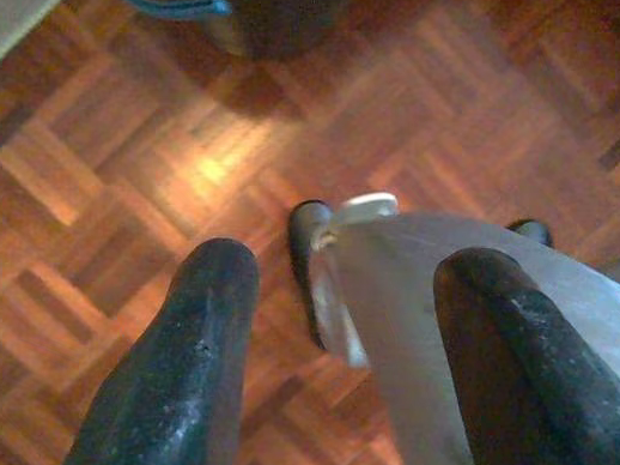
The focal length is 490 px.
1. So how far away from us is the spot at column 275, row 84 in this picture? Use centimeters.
Approx. 61.9 centimetres
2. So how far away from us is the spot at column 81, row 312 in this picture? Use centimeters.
Approx. 63.0 centimetres
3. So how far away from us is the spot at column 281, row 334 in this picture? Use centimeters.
Approx. 63.8 centimetres
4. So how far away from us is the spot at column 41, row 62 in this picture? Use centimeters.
Approx. 60.9 centimetres
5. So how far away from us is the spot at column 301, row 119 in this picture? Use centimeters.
Approx. 62.4 centimetres
